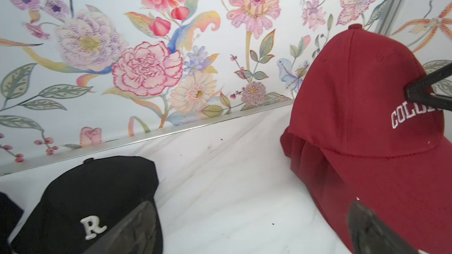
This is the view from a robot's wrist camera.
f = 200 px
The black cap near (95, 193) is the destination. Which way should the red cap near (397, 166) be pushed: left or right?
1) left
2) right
1
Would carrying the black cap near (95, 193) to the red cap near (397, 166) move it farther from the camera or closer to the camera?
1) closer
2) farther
1
